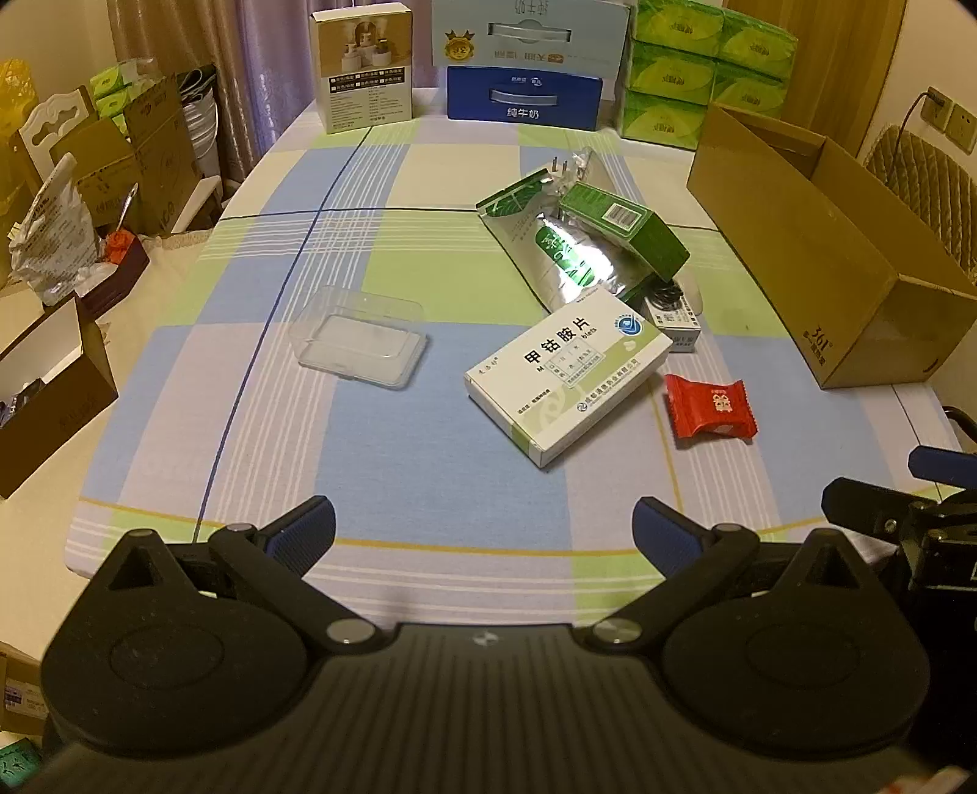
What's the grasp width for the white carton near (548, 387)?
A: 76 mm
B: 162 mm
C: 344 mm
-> A
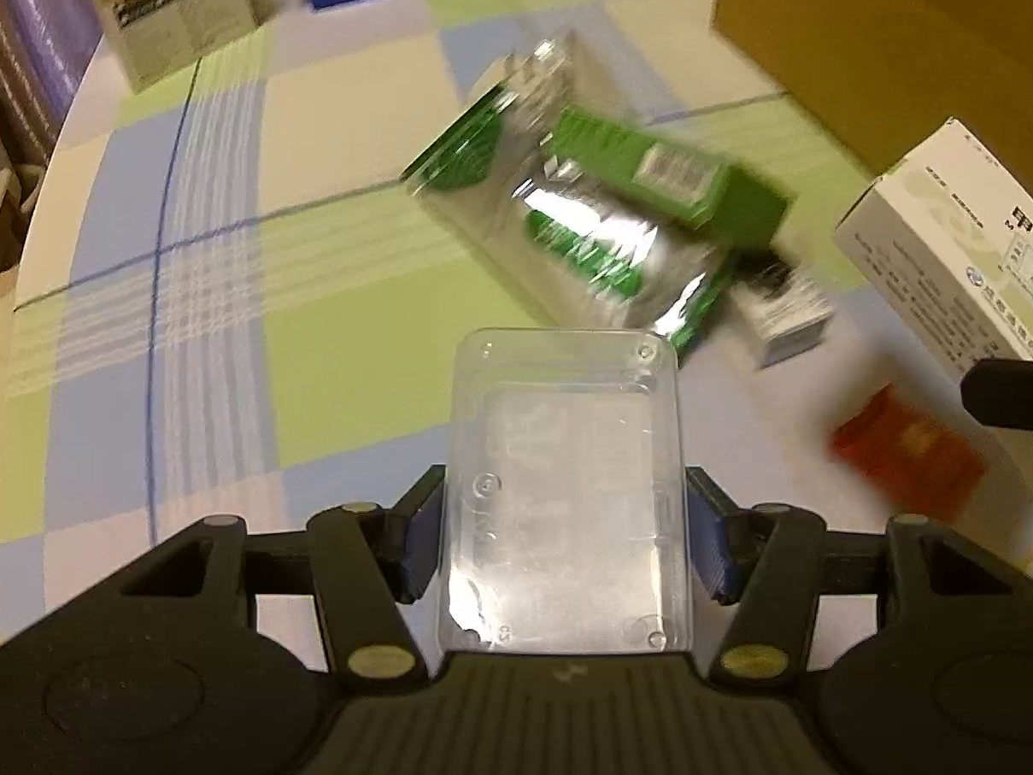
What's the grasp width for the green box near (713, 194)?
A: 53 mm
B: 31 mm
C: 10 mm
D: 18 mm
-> B
